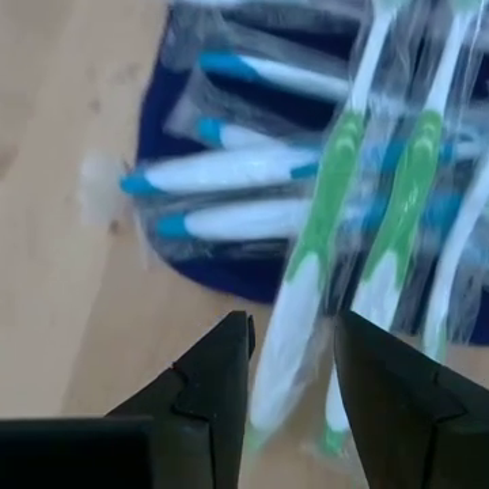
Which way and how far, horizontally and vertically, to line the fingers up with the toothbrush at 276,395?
0.1 centimetres to the left and 4.3 centimetres down.

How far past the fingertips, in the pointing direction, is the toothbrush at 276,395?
2.7 centimetres.

